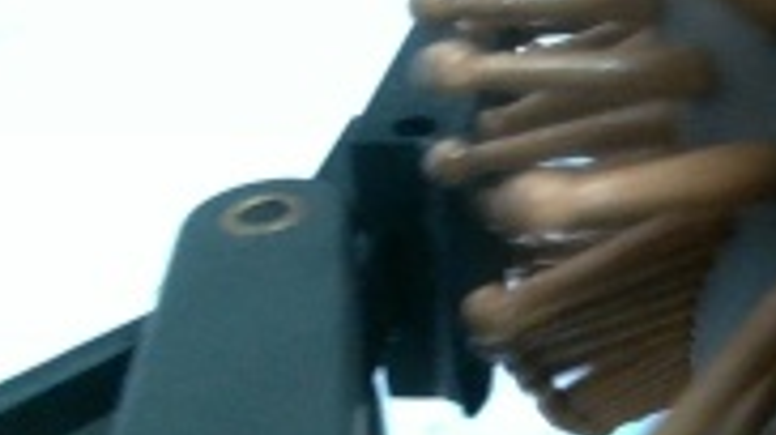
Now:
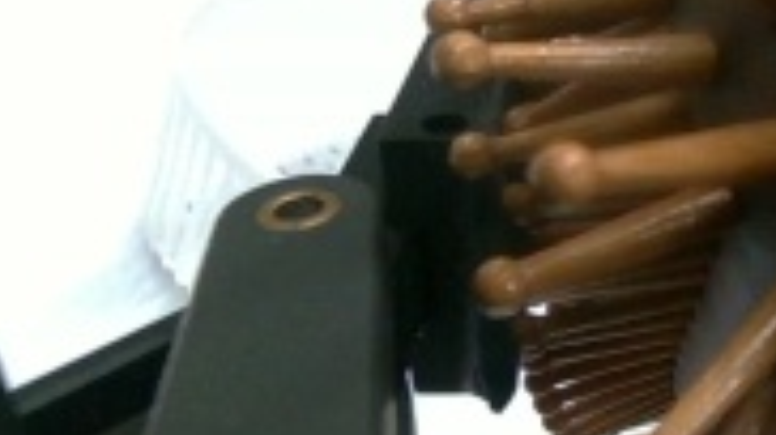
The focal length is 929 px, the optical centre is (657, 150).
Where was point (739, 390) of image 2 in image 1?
moved
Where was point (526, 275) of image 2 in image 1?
moved
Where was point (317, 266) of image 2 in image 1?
on the gripper
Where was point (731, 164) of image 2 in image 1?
moved
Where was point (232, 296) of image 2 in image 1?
on the gripper
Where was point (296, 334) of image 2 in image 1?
on the gripper
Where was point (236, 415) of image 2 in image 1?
on the gripper
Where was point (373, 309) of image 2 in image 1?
on the gripper
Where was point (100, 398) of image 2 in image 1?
on the gripper
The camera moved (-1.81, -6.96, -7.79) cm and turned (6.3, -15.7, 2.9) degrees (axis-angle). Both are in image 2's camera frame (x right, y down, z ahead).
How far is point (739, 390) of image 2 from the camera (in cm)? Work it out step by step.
Same point in image 1: it moved, so can't triangulate
Depth ~ 7.6 cm
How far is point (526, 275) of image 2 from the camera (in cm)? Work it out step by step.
Same point in image 1: it moved, so can't triangulate
Depth ~ 8.5 cm
